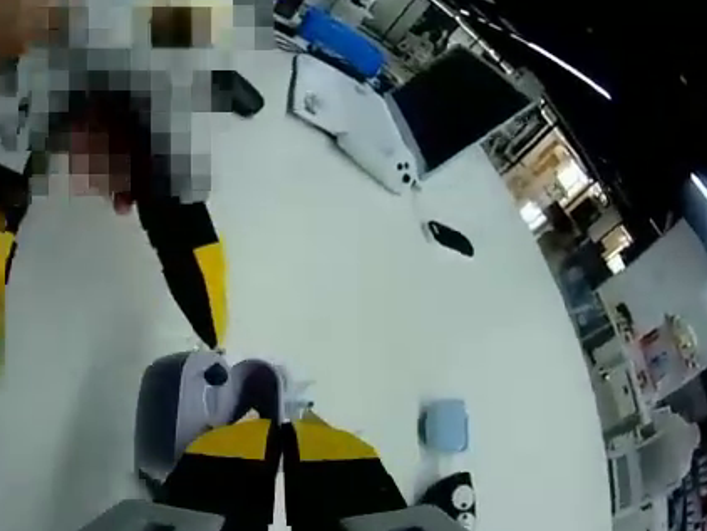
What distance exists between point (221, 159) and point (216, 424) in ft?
0.928

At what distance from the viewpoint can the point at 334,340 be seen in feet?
0.943

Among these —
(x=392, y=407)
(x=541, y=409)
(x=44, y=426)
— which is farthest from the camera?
(x=541, y=409)

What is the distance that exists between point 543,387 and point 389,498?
0.595 metres

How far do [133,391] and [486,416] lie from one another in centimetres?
37.1

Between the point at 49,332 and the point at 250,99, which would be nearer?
the point at 49,332

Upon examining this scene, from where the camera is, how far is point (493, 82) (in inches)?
21.87

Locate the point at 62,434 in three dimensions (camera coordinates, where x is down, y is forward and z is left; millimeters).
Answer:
(92, 120, 143)

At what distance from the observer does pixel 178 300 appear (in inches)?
6.21

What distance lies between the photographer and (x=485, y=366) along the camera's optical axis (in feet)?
1.417

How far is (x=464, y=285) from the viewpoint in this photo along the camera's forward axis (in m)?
0.514

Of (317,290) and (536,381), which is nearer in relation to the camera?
(317,290)

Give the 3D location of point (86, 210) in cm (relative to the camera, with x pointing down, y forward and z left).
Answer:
(-3.9, 19.6, 18.7)

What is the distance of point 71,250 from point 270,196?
7.83 inches

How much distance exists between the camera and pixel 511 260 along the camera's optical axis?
773 mm

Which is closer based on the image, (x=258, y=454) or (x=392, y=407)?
(x=258, y=454)

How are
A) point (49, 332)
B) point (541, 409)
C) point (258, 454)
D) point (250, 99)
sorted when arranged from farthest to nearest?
point (541, 409)
point (250, 99)
point (49, 332)
point (258, 454)

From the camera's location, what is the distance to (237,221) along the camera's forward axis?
0.949 ft

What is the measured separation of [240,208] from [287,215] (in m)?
0.051

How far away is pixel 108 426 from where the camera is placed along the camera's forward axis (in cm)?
14.1

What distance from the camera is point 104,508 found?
11.4cm

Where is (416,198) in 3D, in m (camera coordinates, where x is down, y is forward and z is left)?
(-0.110, 0.578, -0.107)

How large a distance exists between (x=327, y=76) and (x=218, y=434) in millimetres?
712
